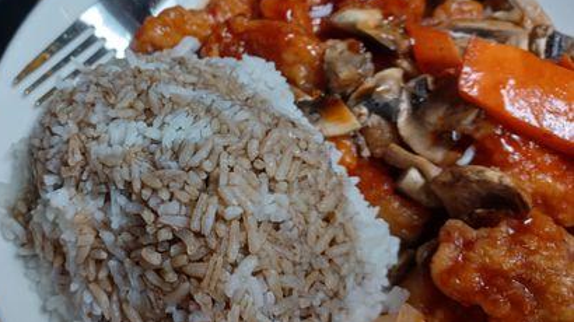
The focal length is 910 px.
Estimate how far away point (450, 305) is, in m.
0.292
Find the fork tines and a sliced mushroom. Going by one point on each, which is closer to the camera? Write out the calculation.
Fork tines: pixel (77, 70), depth ≈ 34.9 cm
Sliced mushroom: pixel (478, 191), depth ≈ 29.4 cm
Depths: 29.4 < 34.9
Answer: sliced mushroom
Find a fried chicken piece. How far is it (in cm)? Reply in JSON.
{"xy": [515, 289], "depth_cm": 27.9}
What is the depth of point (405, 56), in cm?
34.1
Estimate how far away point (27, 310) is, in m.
0.297
